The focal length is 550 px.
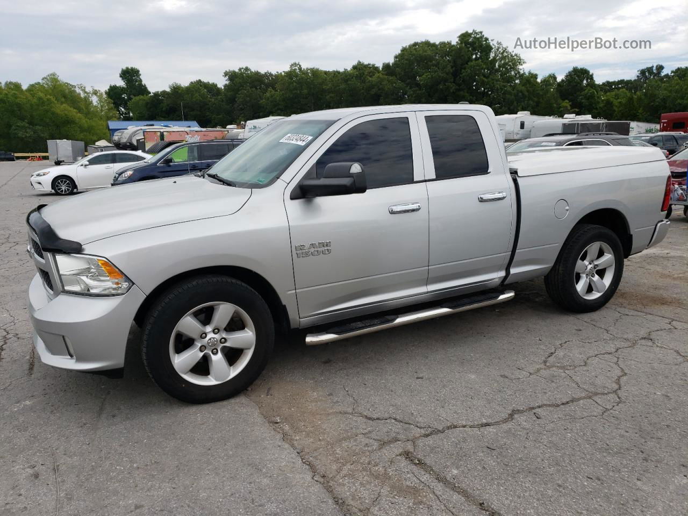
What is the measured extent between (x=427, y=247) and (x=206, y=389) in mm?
1877

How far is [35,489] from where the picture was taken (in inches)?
108

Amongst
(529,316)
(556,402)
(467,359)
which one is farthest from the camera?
(529,316)

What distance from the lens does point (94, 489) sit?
108 inches

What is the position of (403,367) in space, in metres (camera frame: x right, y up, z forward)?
(0.44, -0.82, 4.12)

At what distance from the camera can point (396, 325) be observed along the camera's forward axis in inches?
158

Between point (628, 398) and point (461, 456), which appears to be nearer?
point (461, 456)

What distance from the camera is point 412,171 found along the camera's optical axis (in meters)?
4.14

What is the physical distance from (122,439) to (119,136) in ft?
163

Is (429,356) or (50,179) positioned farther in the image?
(50,179)

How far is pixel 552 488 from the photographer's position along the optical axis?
271 centimetres

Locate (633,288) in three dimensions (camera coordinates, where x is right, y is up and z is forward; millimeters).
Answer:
(3230, -339, 6141)

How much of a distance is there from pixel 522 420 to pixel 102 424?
8.40ft

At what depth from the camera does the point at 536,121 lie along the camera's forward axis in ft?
98.3

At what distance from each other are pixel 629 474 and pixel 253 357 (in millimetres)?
2254

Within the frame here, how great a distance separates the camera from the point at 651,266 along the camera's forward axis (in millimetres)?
7145

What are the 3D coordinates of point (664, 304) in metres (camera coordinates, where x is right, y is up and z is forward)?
(3.24, -0.47, 5.57)

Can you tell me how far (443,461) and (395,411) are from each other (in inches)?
23.1

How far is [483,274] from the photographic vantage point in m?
4.59

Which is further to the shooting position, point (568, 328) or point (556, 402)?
point (568, 328)

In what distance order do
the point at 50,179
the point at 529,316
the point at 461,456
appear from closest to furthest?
the point at 461,456, the point at 529,316, the point at 50,179

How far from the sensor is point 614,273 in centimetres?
523

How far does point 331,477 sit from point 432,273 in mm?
1920
